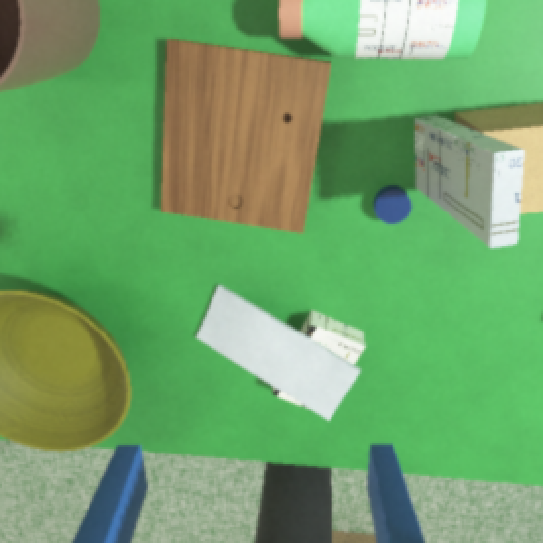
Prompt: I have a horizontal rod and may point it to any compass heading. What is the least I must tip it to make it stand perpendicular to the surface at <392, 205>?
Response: 90 deg

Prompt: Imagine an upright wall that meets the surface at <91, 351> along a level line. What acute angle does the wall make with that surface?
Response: 88 deg

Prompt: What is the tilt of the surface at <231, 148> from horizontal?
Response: 0 deg

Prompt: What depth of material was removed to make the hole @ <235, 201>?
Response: 0.004 m

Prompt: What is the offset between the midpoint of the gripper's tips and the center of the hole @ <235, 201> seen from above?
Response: 0.048 m

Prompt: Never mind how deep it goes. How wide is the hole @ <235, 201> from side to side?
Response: 0.011 m

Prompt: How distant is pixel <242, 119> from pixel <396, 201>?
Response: 0.124 m

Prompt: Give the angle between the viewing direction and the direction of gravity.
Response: 27 deg

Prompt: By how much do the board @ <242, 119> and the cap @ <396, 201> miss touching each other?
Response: 0.048 m

